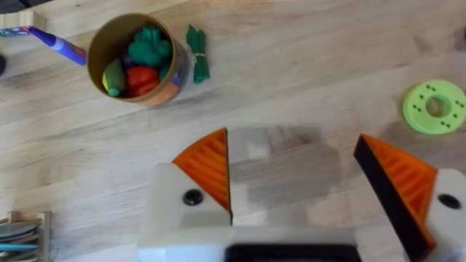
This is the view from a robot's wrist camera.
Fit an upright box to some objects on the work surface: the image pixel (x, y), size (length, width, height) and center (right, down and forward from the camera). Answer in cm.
- brown cylindrical container: [114, 37], [13.9, 13.0, 9.4], [-14.6, -10.7, 44.3] cm
- green toy vegetable bundle: [196, 40], [9.9, 3.2, 2.2], [-6.1, -13.5, 47.3] cm

